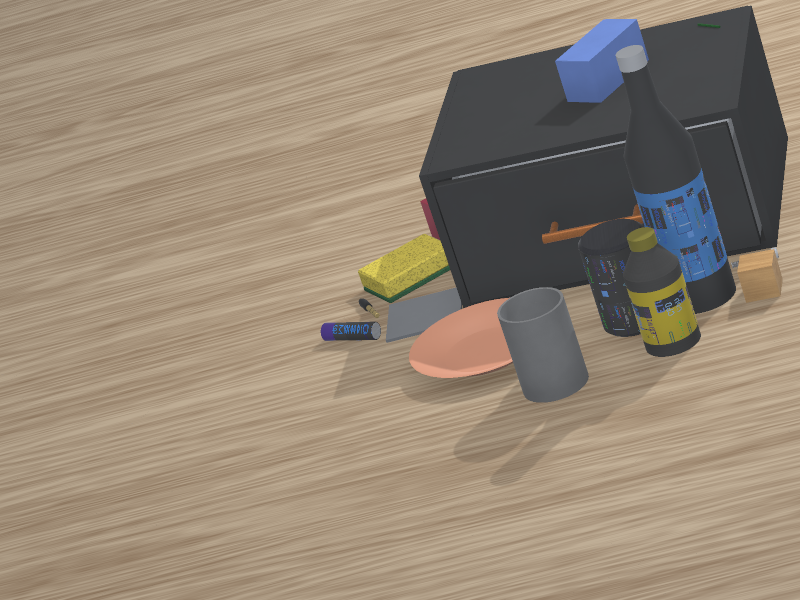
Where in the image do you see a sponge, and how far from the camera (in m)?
(405,269), 3.574 m

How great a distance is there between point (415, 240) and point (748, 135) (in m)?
0.469

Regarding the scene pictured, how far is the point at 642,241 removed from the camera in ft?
10.534

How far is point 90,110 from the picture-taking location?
4.441 m

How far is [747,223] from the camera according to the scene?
3.380 metres

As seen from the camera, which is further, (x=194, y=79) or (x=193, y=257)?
(x=194, y=79)

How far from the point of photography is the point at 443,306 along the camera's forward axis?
3.516m

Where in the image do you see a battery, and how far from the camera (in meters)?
(350, 331), 3.505 meters

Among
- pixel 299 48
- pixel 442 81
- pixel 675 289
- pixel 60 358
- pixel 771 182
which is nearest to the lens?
pixel 675 289

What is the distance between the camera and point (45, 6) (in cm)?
492.1

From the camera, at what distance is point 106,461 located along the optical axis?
3.441m

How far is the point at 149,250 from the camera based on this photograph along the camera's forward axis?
12.883ft

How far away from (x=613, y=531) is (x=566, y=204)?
0.540 metres

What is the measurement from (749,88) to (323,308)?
22.53 inches

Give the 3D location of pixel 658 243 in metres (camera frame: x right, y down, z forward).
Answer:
(0.278, -0.061, 3.294)

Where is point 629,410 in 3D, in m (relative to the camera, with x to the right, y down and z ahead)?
(0.238, 0.115, 3.178)

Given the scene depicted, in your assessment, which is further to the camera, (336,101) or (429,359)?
(336,101)

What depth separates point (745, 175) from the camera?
339.5 centimetres

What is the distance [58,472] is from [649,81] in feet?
2.645
